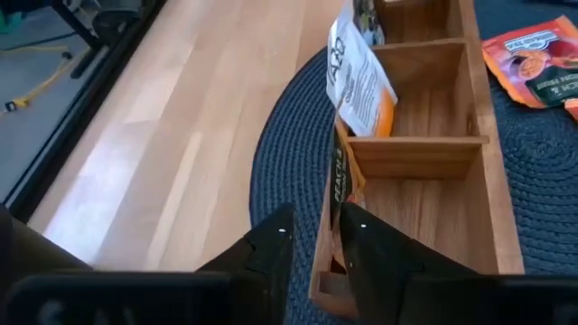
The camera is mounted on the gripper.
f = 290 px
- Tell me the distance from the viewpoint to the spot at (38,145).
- about 299 millimetres
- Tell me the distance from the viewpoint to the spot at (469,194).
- about 154 millimetres
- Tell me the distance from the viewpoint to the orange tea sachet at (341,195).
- about 115 millimetres
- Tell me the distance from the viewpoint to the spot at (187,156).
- about 253 millimetres
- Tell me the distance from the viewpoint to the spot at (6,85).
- about 2375 millimetres
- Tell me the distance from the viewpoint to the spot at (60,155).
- about 294 millimetres
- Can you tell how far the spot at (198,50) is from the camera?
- about 350 millimetres
